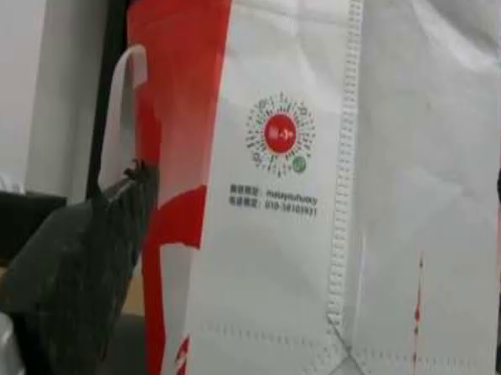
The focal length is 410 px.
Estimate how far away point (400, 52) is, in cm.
28.5
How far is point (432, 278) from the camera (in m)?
0.262
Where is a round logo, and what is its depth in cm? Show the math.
Position in the image: (280, 132)
Edges: (247, 133), (314, 136)
Apparent size = √((314 − 247)² + (136 − 133)²) = 67 px
True size ≈ 4.6 cm
Distance = focal length × true size / apparent size = 410 × 4.6 / 67 = 28.1 cm
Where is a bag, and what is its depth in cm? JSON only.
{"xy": [330, 210], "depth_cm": 26.7}
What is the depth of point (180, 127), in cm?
29.5
